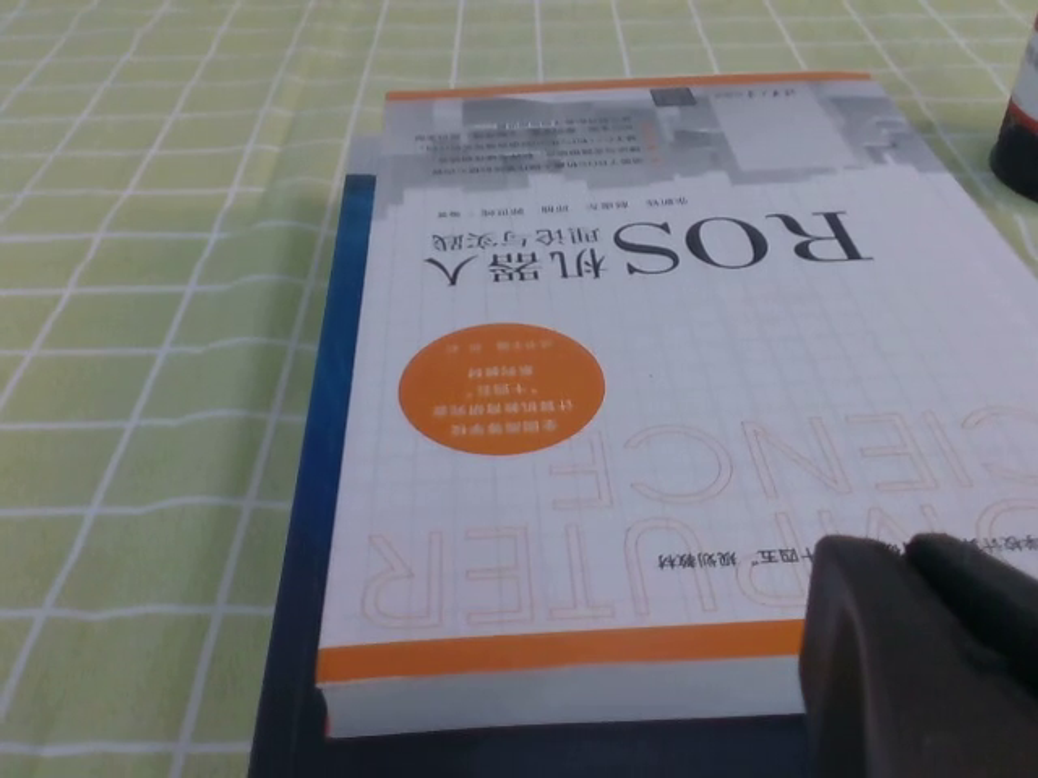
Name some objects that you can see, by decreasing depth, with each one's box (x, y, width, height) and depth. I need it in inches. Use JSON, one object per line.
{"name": "dark bottle", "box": [989, 19, 49, 180], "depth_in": 16.9}
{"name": "white book", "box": [316, 73, 722, 664], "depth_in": 9.9}
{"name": "dark blue book", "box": [250, 172, 558, 606], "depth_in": 7.4}

